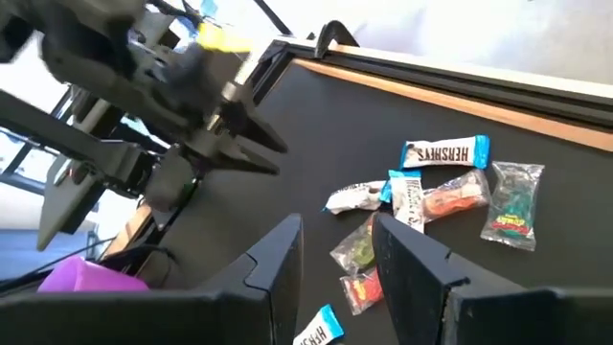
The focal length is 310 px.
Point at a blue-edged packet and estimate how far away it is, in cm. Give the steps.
Position in the image: (465, 151)
Edges: (402, 151), (488, 151)
Apparent size = 488 - 402 = 86 px
Real size ≈ 8.5 cm
Distance = focal length · real size / apparent size = 310 · 8.5 / 86 = 30.6 cm
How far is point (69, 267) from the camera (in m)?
0.49
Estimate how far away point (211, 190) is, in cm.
57.3
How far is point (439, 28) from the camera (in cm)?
163.6
